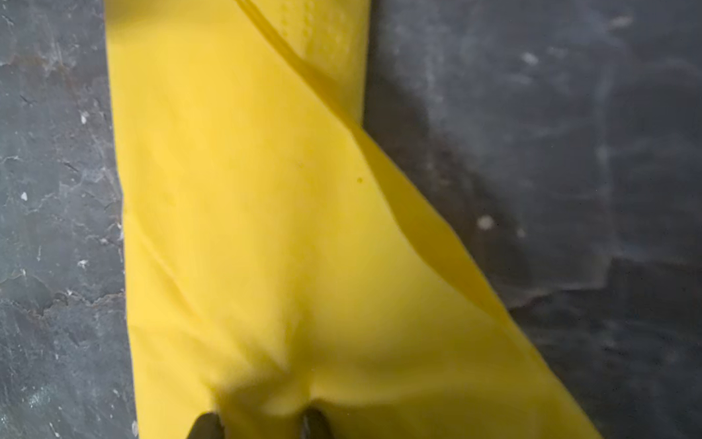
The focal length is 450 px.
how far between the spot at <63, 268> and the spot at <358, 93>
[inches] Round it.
About 5 inches
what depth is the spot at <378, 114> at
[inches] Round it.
About 3 inches
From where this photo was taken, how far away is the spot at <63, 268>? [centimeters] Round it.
About 14 centimeters
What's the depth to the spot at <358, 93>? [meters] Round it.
About 0.07 meters
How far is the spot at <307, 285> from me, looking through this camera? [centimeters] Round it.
About 8 centimeters
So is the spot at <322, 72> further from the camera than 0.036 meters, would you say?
Yes
